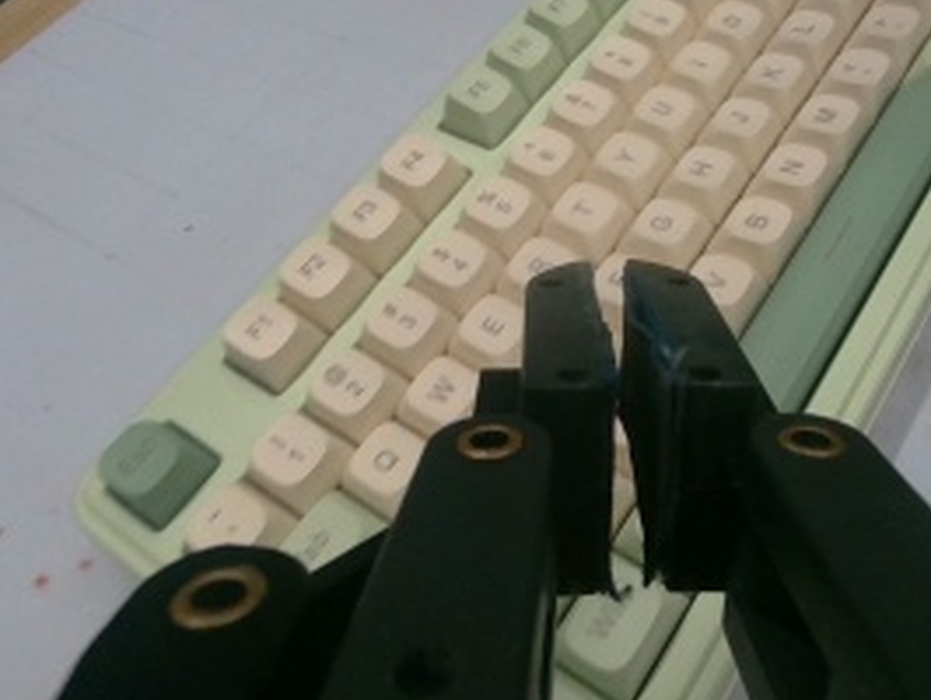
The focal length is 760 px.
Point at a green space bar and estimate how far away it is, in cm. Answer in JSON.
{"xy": [810, 306], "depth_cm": 16.1}
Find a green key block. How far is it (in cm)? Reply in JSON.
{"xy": [155, 463], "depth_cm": 15.9}
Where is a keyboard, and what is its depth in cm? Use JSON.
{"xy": [740, 120], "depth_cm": 19.0}
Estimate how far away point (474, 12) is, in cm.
28.8
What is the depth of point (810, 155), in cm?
18.0
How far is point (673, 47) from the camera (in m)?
0.207
